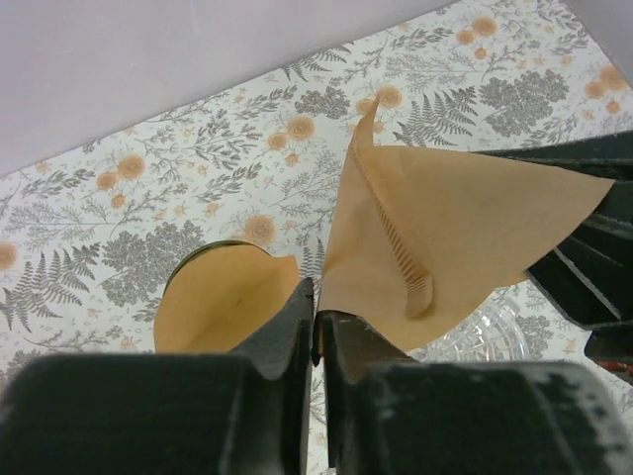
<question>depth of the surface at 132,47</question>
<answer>0.481 meters</answer>
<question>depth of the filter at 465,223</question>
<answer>0.123 meters</answer>
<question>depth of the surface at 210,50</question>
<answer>0.539 meters</answer>
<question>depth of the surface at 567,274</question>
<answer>0.143 meters</answer>
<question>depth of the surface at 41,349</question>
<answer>0.507 meters</answer>
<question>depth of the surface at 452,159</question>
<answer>0.136 meters</answer>
